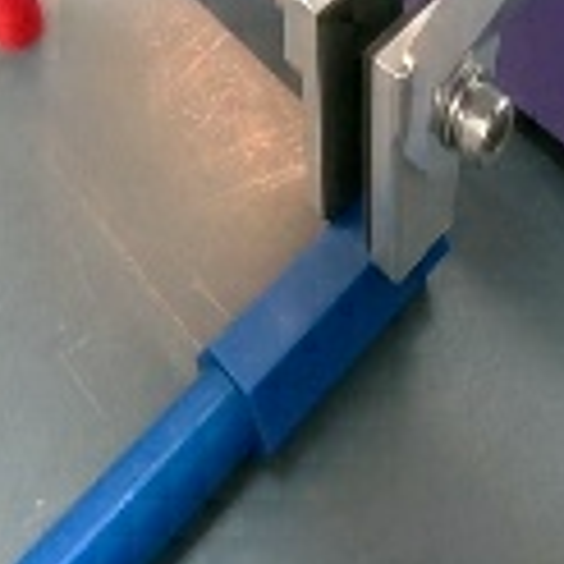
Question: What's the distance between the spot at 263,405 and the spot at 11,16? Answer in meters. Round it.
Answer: about 0.12 m

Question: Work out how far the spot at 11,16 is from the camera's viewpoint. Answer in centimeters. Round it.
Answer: about 20 cm

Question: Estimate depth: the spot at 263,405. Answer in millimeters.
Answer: about 142 mm

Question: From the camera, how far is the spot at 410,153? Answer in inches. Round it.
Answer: about 5 in

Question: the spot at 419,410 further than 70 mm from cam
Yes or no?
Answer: yes

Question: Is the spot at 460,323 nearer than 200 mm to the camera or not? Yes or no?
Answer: yes

